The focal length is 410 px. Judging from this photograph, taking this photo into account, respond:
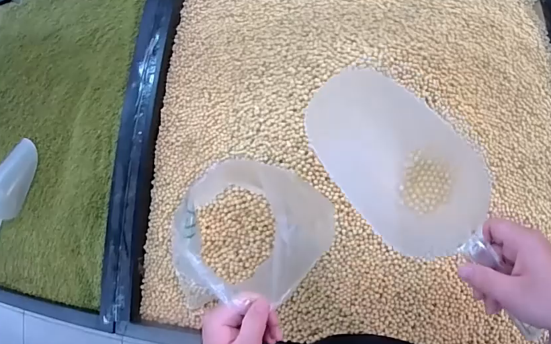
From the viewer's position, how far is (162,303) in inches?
25.21

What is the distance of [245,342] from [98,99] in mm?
559

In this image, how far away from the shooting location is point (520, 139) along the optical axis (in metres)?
0.587

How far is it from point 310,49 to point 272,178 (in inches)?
9.16

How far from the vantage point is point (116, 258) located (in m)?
0.638

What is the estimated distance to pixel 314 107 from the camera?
1.305ft

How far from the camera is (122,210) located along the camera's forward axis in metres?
0.656

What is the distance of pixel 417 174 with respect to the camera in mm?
413

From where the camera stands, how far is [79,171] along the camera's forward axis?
2.304 ft

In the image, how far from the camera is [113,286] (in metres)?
0.631

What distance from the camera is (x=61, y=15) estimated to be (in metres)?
0.792

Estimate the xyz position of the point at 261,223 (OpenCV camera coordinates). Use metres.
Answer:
(-0.020, 0.075, 0.586)

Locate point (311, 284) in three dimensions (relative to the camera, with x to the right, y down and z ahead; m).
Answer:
(0.055, 0.172, 0.609)

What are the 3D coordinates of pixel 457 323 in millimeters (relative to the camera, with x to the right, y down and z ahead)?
(280, 225, 545)
